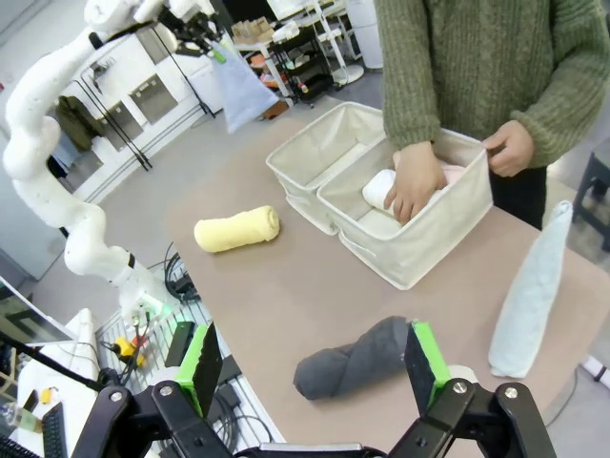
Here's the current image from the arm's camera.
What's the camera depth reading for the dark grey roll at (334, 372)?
Approximately 19.3 inches
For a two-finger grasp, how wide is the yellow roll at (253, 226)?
Approximately 2.9 inches
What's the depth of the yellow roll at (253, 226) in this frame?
Approximately 31.8 inches
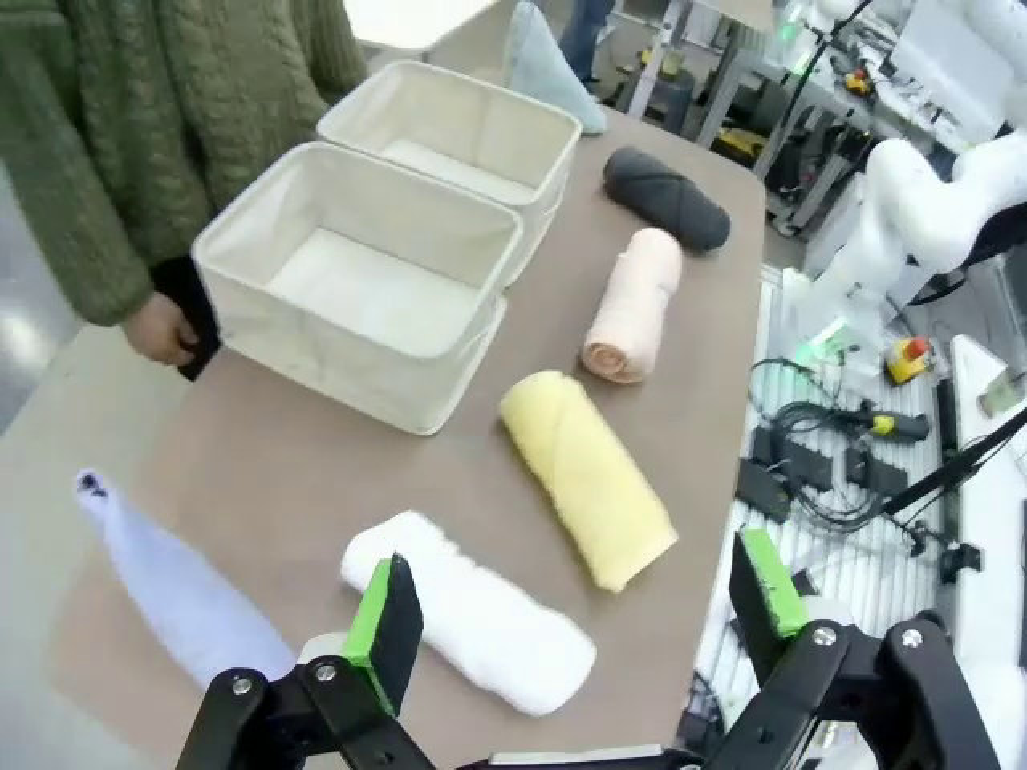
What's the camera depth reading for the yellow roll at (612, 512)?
Approximately 20.1 inches
